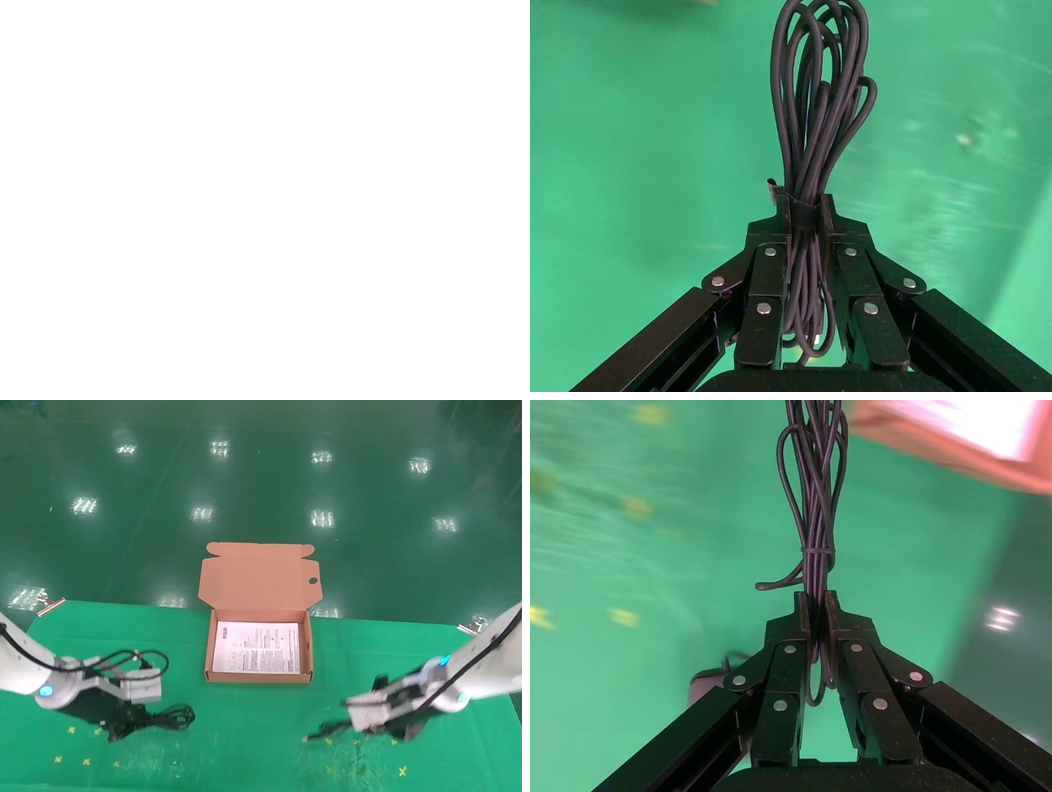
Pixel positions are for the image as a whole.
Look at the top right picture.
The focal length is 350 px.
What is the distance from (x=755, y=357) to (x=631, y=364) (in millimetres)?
27

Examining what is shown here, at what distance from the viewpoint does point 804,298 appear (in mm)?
159

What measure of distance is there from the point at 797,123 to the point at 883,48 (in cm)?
7.6

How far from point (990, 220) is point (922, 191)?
4.4 cm

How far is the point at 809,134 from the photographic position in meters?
0.146

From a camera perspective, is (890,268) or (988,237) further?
(988,237)

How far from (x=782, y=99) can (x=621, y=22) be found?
97 mm

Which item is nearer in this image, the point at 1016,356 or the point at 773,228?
the point at 1016,356

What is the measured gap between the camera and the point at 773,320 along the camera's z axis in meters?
0.088

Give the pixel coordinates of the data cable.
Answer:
(817, 114)

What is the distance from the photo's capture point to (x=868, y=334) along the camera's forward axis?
8.4 cm

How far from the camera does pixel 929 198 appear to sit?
21.3 cm

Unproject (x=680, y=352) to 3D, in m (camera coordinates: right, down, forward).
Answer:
(-0.027, 0.038, 0.085)

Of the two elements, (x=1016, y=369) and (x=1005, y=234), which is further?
(x=1005, y=234)

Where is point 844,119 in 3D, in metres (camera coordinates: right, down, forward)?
(0.023, -0.033, 0.150)

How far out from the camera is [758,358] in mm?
78

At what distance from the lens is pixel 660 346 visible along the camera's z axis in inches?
3.18

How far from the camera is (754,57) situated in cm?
17.8
